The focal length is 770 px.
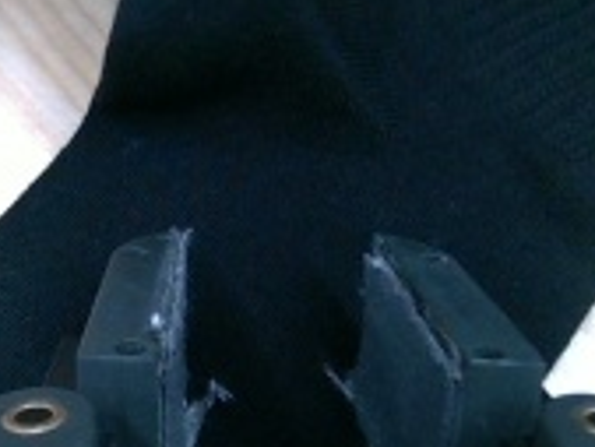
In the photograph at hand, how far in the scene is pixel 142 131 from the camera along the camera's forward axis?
122 millimetres

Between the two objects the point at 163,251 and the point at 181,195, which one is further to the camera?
the point at 181,195

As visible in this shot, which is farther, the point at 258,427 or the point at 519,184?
the point at 519,184

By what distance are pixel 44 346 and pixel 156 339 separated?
0.03 m

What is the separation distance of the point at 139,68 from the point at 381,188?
4.4cm

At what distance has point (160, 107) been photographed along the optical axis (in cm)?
12.5

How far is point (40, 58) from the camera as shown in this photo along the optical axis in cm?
14.2

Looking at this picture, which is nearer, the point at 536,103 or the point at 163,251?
the point at 163,251

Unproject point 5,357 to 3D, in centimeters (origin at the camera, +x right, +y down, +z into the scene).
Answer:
(-3.8, 1.7, 9.5)

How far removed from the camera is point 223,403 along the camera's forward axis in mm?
95

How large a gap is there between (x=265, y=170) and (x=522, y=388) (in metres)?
0.06

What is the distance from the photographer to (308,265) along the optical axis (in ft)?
0.35

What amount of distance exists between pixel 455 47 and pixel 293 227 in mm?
44

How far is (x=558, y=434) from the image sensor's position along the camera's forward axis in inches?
2.66

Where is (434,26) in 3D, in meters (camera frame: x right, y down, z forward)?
(0.022, -0.032, 0.132)

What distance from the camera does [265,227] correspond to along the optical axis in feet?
0.36

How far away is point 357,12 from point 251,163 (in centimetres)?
3.3

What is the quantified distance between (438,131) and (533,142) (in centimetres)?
1.4

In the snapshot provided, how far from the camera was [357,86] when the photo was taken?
4.93 inches

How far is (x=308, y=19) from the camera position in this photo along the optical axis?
127 mm

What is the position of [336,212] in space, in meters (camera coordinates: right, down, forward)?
(0.005, -0.001, 0.113)
